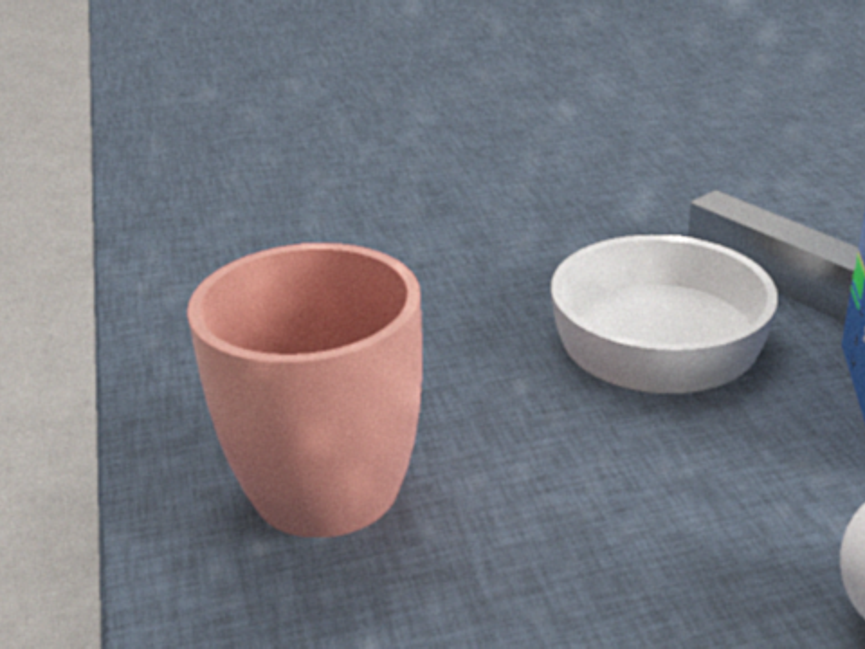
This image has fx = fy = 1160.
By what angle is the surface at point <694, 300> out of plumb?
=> 89°
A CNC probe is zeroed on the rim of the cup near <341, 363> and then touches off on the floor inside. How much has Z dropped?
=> 6.0 cm
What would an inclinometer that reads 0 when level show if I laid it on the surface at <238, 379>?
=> 90°
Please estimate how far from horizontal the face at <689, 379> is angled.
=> 75°
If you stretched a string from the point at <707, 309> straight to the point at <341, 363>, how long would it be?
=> 17.7 cm
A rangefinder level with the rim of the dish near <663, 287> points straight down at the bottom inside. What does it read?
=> 1.7 cm
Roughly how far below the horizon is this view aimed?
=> 32°
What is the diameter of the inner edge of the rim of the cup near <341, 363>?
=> 5.4 cm
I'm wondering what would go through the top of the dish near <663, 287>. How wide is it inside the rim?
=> 7.1 cm
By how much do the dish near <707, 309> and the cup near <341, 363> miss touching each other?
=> 6.8 cm
